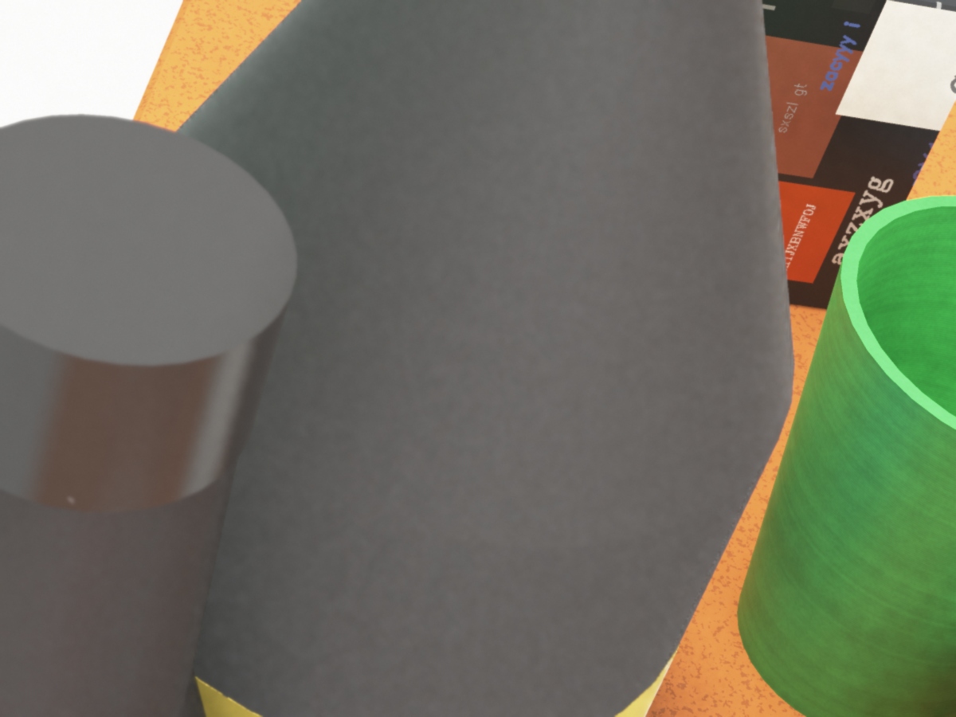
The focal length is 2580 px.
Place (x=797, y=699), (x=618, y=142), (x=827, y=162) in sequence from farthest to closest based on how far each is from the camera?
(x=827, y=162) → (x=797, y=699) → (x=618, y=142)

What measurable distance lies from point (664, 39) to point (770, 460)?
0.324 m

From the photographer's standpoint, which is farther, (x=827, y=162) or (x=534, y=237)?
(x=827, y=162)

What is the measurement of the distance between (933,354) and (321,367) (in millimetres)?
277

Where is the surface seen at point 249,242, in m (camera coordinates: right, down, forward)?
(-0.019, -0.010, 0.212)

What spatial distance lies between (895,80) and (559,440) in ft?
1.041

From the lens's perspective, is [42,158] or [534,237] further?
[534,237]

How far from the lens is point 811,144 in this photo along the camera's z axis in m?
0.565

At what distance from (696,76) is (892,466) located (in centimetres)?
22.0

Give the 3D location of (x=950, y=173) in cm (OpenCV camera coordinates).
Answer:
(12.0, -4.7, 65.5)

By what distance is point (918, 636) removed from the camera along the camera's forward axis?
48.0 centimetres

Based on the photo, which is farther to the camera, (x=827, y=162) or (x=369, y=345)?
(x=827, y=162)

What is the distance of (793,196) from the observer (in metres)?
0.575

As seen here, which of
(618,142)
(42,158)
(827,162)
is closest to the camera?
(42,158)

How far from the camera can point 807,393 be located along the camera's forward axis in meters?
0.480

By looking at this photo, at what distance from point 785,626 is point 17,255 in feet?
1.038

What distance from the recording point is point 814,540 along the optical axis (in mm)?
482

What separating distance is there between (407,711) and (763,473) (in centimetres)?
28.8

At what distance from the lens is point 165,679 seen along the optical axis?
0.233m

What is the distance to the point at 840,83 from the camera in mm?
554

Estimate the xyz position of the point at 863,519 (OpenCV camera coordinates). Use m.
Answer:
(0.070, 0.029, 0.468)

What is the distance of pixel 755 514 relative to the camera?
0.546 meters

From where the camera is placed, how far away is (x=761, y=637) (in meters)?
0.509
